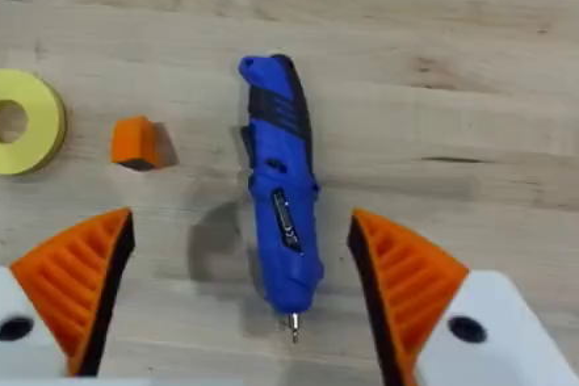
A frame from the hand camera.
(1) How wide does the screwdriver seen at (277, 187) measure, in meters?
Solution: 0.053 meters.
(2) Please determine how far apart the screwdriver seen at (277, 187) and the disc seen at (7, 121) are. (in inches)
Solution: 9.5 inches.
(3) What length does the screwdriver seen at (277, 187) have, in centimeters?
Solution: 20.4 centimeters.
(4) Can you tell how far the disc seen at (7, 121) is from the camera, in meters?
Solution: 0.416 meters.
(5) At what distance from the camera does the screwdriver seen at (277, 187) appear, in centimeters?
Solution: 37.1 centimeters.
